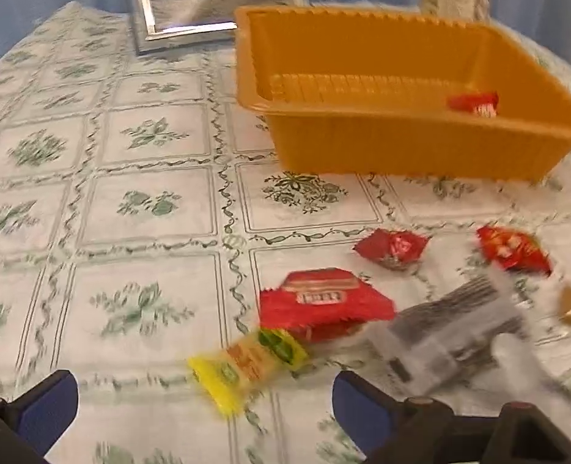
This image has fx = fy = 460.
(1) What's the camera's distance to the yellow candy at pixel (249, 365)? Report lengths in mm.
Solution: Approx. 185 mm
(2) In this picture, how far from the camera is the big red pack at pixel (319, 304)? Report lengths in mm.
Solution: Approx. 171 mm
(3) what is distance of the grey pack at pixel (450, 335) to the camera
Report lengths in mm.
Solution: Approx. 188 mm
(4) From where the camera sits, does point (77, 211) lie nearer than point (169, 288)? (Y/N)
Solution: N
(5) Let me know whether point (359, 154) is farther from the camera than 200 mm. (Y/N)
Solution: Y
